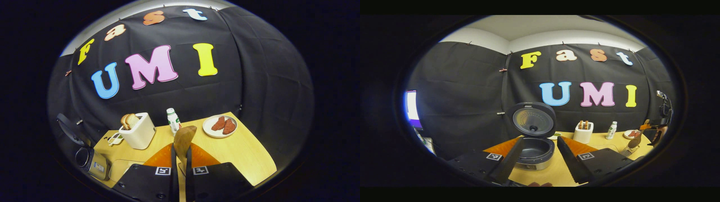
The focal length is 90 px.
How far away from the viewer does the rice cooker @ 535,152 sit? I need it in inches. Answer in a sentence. From where the picture was taken, the rice cooker @ 535,152 is about 17.1 inches away.
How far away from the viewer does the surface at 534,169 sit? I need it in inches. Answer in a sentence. From where the picture was taken, the surface at 534,169 is about 10.9 inches away.
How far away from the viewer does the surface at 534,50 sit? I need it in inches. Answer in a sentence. From where the picture was taken, the surface at 534,50 is about 34.8 inches away.
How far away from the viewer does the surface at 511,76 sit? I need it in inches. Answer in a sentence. From where the picture was taken, the surface at 511,76 is about 39.8 inches away.
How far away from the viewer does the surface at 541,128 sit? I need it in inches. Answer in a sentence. From where the picture was taken, the surface at 541,128 is about 17.6 inches away.
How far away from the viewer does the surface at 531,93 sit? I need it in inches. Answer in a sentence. From where the picture was taken, the surface at 531,93 is about 38.3 inches away.
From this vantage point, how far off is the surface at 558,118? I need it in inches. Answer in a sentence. The depth of the surface at 558,118 is 36.0 inches.
